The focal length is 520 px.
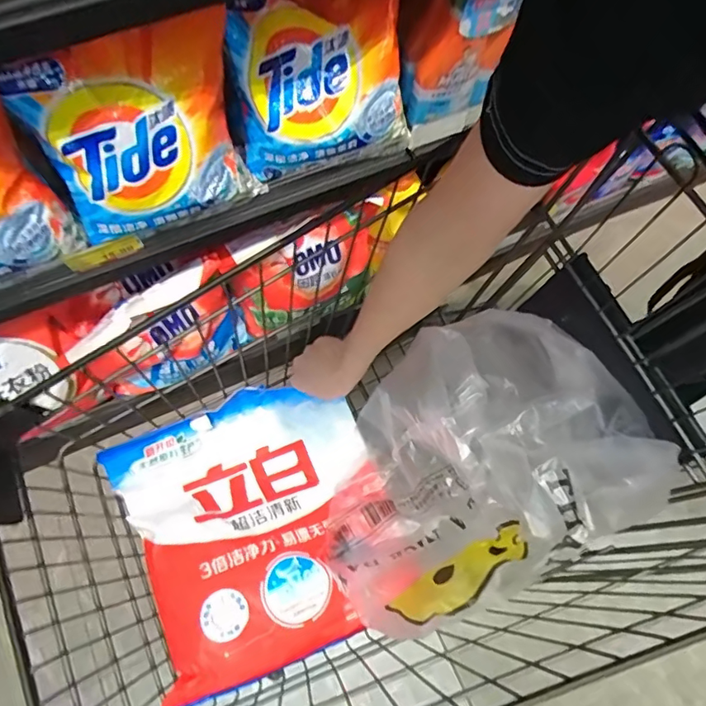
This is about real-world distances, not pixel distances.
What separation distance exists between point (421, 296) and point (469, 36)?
1.306 ft

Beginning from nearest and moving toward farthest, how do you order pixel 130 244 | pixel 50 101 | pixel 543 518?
1. pixel 543 518
2. pixel 50 101
3. pixel 130 244

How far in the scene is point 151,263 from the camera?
0.73m

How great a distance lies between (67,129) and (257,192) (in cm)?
24.8

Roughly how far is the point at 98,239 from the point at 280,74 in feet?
0.99

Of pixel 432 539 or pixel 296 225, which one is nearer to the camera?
pixel 432 539

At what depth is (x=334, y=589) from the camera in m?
0.56

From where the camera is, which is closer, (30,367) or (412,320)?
(412,320)

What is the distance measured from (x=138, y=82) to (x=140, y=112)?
29 millimetres

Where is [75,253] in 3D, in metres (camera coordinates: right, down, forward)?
(-0.353, -0.126, 0.663)

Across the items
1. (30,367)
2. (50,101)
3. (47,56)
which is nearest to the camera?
(47,56)

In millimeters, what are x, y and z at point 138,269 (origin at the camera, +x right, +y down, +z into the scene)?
(-302, -117, 731)

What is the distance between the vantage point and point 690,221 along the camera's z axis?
35.74 inches

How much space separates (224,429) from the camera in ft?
2.14

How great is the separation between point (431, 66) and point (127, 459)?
611mm

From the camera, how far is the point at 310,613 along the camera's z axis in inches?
21.61

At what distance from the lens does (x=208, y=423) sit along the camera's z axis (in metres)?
0.62

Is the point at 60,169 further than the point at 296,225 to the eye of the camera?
No

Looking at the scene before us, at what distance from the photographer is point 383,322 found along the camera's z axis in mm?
481

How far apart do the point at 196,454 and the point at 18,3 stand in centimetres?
45.9

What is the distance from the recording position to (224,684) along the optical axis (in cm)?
50.9

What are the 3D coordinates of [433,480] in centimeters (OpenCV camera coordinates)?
(8.6, 13.5, 54.5)

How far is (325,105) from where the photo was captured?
2.134ft
